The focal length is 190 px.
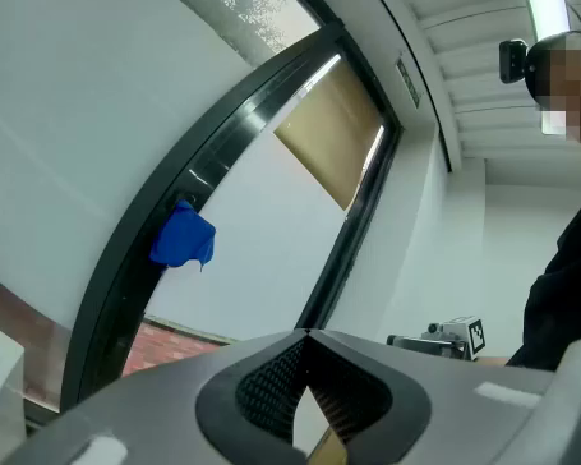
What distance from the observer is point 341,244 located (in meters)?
1.014

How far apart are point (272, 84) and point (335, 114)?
0.387 meters

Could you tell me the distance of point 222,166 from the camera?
64.4cm

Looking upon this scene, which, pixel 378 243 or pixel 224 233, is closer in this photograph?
pixel 224 233

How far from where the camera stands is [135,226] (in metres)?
0.467

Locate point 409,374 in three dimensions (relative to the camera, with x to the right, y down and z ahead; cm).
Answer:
(4.5, 5.4, 5.5)

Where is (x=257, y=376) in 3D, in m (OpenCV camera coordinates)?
(-0.014, 0.059, 0.067)

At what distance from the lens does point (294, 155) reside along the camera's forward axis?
31.91 inches

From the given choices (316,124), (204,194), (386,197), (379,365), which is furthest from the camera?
(386,197)

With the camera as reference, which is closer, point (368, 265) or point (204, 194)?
point (204, 194)

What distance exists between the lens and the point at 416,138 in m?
1.125

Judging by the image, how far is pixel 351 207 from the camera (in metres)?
1.034

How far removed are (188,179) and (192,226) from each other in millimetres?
148

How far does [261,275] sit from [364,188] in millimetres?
770

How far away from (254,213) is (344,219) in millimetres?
511

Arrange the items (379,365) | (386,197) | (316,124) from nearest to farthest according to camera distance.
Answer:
(379,365) → (316,124) → (386,197)

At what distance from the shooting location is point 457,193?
113.2 cm

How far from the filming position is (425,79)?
2.801 ft

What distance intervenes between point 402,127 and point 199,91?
138.5 cm

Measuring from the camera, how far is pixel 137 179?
51.6 centimetres

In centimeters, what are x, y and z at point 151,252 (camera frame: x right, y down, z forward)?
(-41.6, 5.5, 51.0)

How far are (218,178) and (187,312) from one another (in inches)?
19.29

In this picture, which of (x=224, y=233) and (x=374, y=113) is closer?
(x=224, y=233)
